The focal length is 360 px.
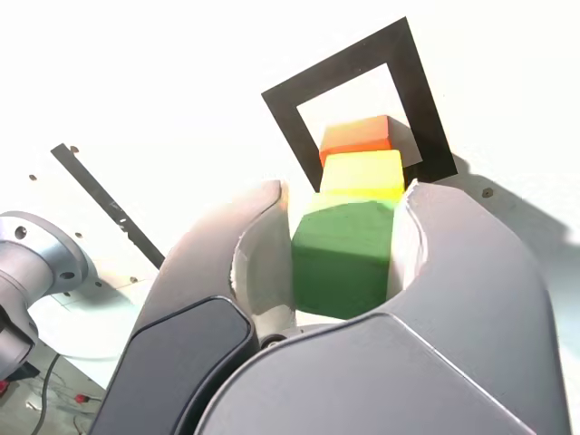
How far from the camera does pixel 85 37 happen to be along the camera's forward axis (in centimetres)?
23.7

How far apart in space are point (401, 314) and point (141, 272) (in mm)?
350

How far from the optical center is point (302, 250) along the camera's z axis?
0.115 meters

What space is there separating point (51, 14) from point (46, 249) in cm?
21.9

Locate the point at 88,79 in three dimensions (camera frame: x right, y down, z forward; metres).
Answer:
(-0.144, -0.100, 0.254)

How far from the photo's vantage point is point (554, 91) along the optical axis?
0.201 metres

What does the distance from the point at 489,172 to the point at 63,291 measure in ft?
1.405

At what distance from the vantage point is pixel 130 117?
264 millimetres

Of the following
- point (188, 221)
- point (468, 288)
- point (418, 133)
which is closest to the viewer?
point (468, 288)

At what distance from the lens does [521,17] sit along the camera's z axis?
184mm

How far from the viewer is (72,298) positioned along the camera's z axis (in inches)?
16.59

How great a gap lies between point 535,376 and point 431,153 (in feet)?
0.666

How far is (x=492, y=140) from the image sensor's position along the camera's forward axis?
223 mm

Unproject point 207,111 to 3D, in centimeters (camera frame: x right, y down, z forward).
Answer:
(-5.7, -7.6, 25.0)

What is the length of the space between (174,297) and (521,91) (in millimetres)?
225

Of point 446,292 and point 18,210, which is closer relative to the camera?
point 446,292

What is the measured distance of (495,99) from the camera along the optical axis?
20.9cm

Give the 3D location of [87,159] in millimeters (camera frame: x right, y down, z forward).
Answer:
(-168, -50, 295)

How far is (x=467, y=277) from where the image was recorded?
68mm

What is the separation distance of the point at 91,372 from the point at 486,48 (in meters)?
0.617

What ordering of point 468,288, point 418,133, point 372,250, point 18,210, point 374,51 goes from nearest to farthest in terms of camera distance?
point 468,288
point 372,250
point 374,51
point 418,133
point 18,210

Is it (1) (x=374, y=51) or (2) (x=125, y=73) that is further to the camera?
(2) (x=125, y=73)

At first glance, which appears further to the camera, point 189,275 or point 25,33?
point 25,33
